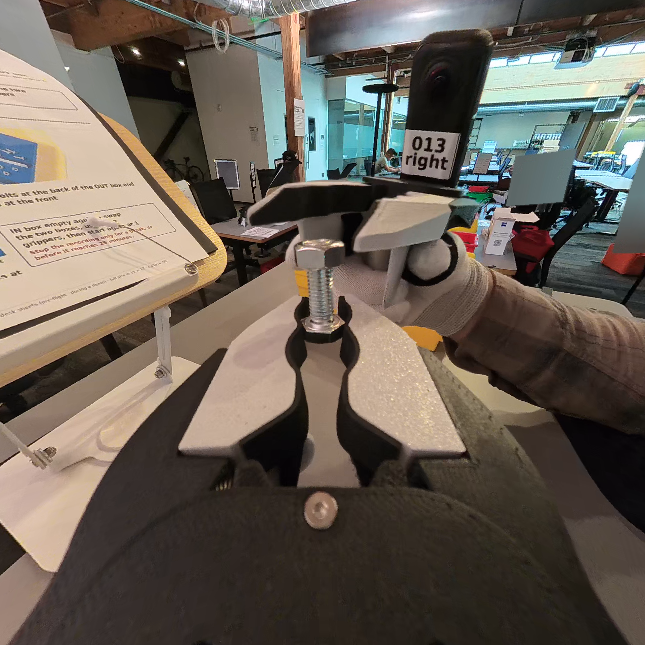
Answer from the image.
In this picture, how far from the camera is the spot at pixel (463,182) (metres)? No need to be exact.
4.57 m
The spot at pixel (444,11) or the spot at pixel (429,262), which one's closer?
the spot at pixel (429,262)
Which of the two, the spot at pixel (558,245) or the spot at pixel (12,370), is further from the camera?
the spot at pixel (558,245)
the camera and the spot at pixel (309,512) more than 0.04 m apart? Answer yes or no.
yes
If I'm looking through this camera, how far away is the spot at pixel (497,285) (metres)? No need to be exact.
0.24 m
